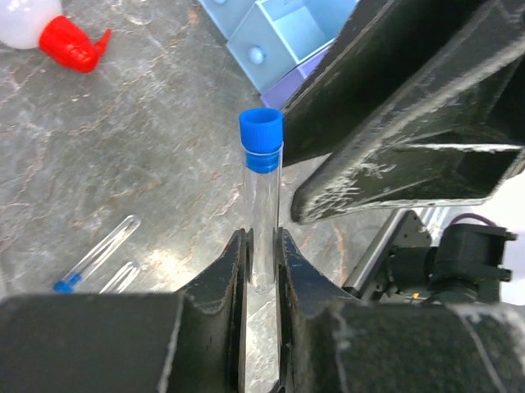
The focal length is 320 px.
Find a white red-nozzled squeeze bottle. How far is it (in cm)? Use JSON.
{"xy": [31, 24], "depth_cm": 23.8}
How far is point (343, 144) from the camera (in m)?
0.096
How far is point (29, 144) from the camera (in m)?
0.261
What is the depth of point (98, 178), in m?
0.284
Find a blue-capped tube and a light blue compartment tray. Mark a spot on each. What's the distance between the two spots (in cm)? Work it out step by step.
Blue-capped tube: at (261, 123), depth ~ 9.0 cm
Light blue compartment tray: at (308, 22), depth ~ 45.8 cm
Offset across the image ~ 23.9 cm
Depth offset = 45.8 - 9.0 = 36.8 cm
Distance = sqrt(offset across the image**2 + depth offset**2) = sqrt(23.9**2 + 36.8**2) = 43.9 cm
